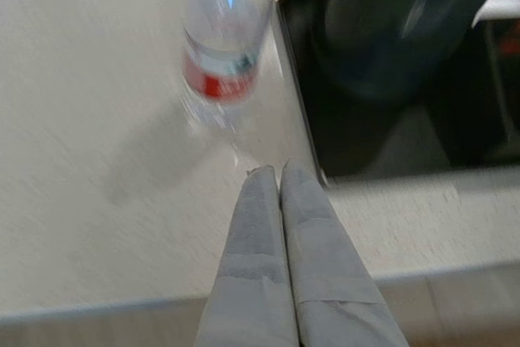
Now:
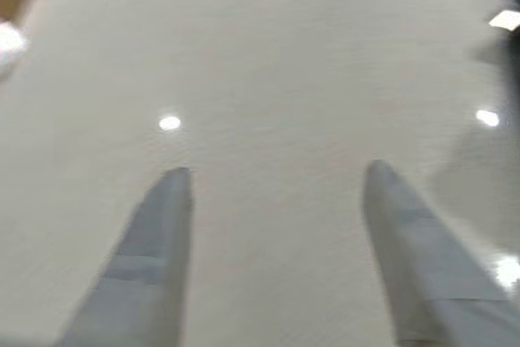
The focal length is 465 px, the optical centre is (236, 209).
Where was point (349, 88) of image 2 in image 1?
[149, 43]
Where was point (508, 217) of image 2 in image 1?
[284, 154]
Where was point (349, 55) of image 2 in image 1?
[146, 11]
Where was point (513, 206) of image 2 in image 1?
[287, 145]
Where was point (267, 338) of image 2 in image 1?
[96, 281]
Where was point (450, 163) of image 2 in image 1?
[239, 112]
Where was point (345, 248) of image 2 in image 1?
[157, 192]
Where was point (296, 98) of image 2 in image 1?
[99, 53]
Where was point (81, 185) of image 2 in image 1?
out of view
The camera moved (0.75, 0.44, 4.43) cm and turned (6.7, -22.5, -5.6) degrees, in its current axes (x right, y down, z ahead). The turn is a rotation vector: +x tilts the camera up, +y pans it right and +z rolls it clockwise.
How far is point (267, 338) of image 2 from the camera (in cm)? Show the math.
In image 1: (96, 281)
Lens distortion: small
Corrected for the turn = (96, 281) rotated by (-6.7, 22.5, 5.6) degrees = (273, 329)
Shift in y = 329 - 338 = -9 px, too small to triangulate
Depth ~ 35.6 cm
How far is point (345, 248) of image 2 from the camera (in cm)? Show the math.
In image 1: (157, 192)
Lens distortion: small
Corrected for the turn = (157, 192) rotated by (-6.7, 22.5, 5.6) degrees = (341, 249)
Shift in x = 341 - 345 = -4 px, too small to triangulate
Depth ~ 37.9 cm
